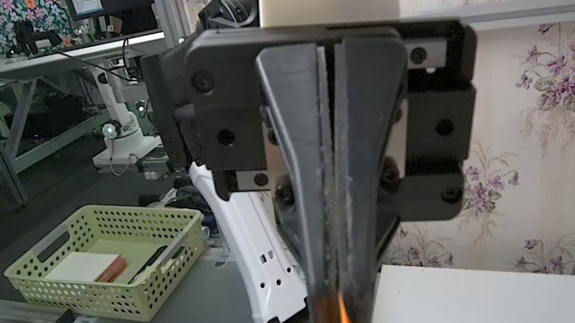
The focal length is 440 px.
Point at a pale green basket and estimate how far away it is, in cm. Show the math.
Pixel: (126, 231)
Endpoints: (21, 256), (189, 266)
Size in pixels = √((189 - 21)² + (266 - 256)²) = 168 px
Physical size ≈ 31.9 cm
Distance = focal length × physical size / size in pixels = 440 × 31.9 / 168 = 83.5 cm
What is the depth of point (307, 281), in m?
0.097
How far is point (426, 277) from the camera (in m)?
0.733
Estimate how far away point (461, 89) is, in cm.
15.1
